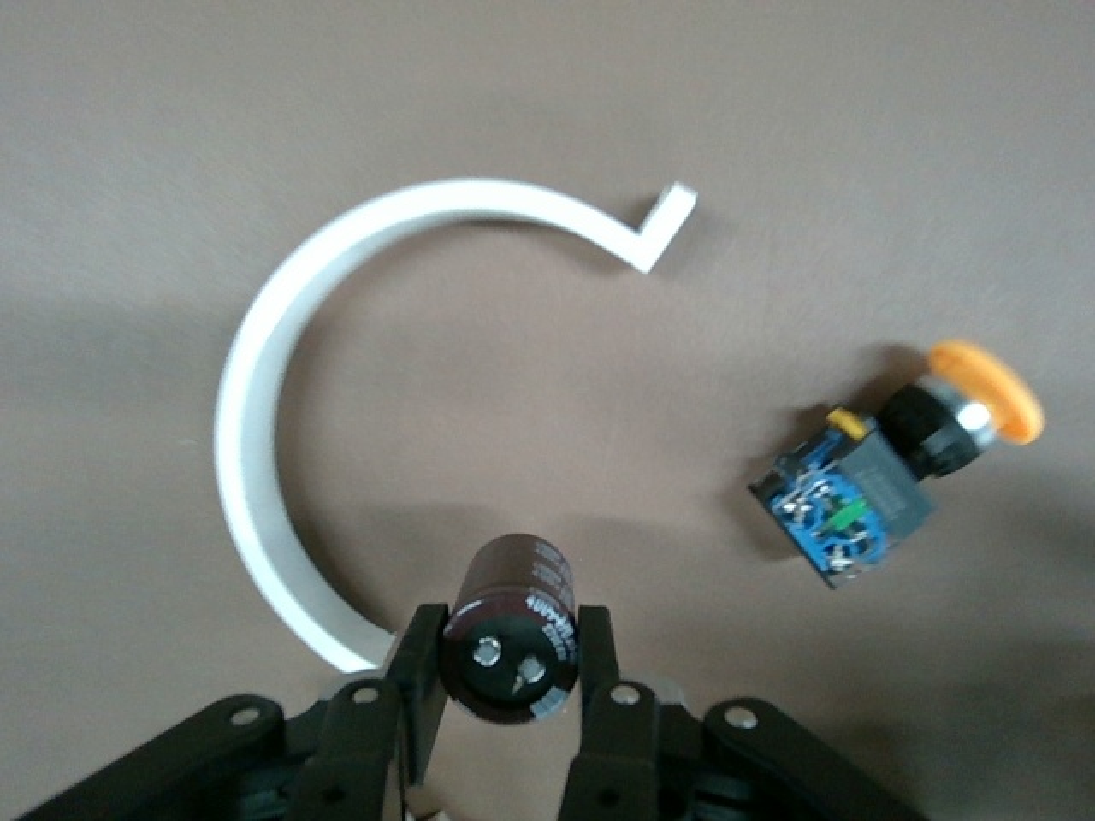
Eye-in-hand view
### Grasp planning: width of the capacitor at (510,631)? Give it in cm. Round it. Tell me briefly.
The true width of the capacitor at (510,631) is 3 cm.

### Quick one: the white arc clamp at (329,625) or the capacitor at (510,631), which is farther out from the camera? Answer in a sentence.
Between the capacitor at (510,631) and the white arc clamp at (329,625), the object deeper in the scene is the white arc clamp.

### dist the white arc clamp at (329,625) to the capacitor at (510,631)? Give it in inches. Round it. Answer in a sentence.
The 3D distance between the white arc clamp at (329,625) and the capacitor at (510,631) comes to 4 in.

